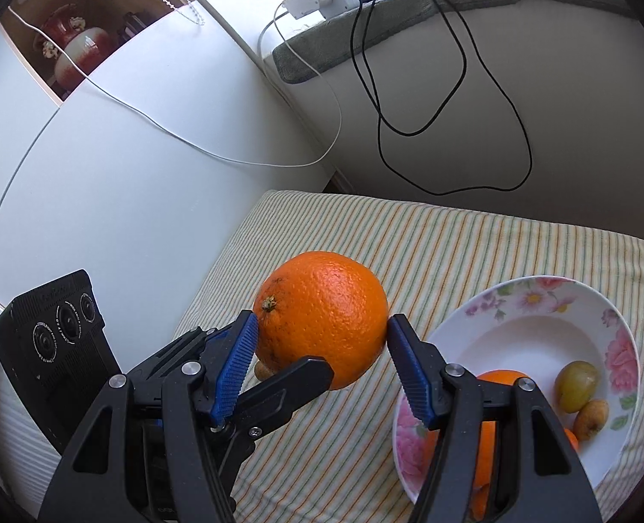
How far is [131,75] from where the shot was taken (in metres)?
0.250

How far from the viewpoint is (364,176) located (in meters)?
0.556

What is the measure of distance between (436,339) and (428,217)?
134 mm

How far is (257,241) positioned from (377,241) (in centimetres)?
19.9

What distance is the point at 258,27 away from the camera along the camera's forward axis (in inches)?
13.88

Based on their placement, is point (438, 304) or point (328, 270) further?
point (438, 304)

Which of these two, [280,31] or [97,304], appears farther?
[280,31]

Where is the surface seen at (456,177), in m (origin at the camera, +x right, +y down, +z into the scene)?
(0.240, -0.147, 0.410)

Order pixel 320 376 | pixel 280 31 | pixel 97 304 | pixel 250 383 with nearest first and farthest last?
pixel 320 376 < pixel 250 383 < pixel 97 304 < pixel 280 31

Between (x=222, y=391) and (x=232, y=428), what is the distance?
0.021m

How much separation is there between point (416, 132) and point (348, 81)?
13.8cm

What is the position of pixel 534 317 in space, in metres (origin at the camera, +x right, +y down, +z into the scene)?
(0.144, 0.040, 0.133)

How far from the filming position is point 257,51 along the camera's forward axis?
37.3 centimetres

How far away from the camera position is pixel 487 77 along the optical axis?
22.0 centimetres

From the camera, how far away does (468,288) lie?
7.53 inches

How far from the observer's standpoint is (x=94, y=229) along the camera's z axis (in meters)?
0.282

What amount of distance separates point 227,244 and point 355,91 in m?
0.338

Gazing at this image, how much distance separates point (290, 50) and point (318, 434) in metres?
0.522

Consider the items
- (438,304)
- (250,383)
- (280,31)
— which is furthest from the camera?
(280,31)

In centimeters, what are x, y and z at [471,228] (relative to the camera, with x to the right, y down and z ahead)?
(13.8, -2.9, 21.4)

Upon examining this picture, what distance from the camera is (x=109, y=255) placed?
1.009 ft

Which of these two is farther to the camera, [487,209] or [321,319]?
[487,209]

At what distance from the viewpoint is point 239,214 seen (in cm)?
45.8
